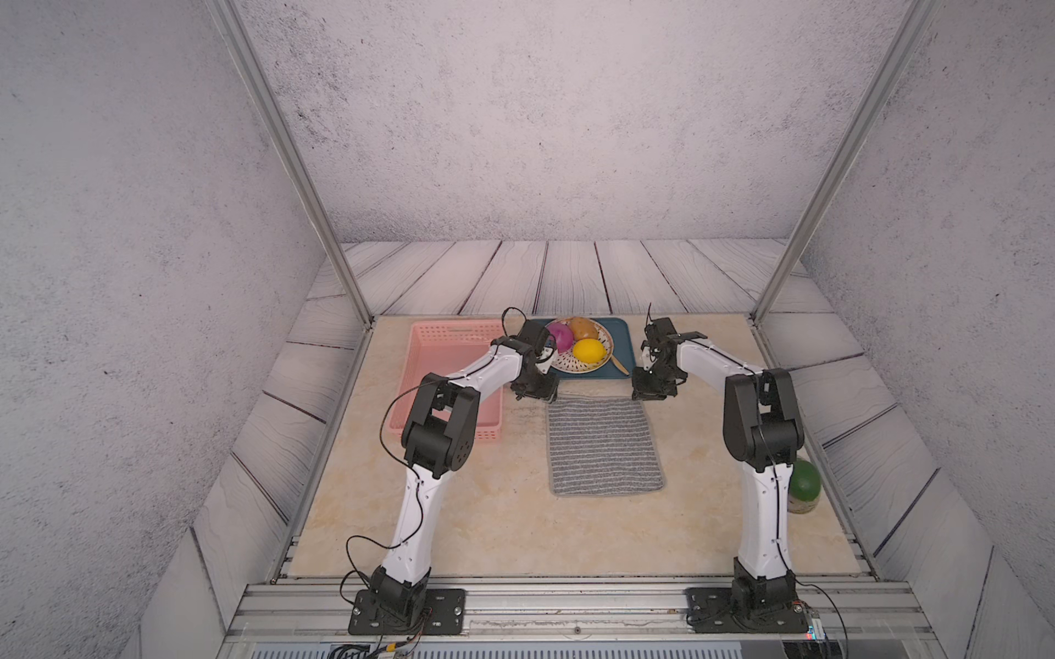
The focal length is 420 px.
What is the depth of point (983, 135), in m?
0.630
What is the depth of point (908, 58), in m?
0.753
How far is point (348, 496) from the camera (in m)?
0.894
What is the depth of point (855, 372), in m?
0.909
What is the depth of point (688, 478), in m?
0.917
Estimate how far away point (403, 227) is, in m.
1.050
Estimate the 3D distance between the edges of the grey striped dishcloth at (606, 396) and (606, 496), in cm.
24.5
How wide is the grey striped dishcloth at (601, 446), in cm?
24.5
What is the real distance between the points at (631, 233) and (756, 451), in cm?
65.1
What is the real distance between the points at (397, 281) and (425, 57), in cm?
57.1
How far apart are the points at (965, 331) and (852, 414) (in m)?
0.301
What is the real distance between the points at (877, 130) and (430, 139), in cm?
91.3
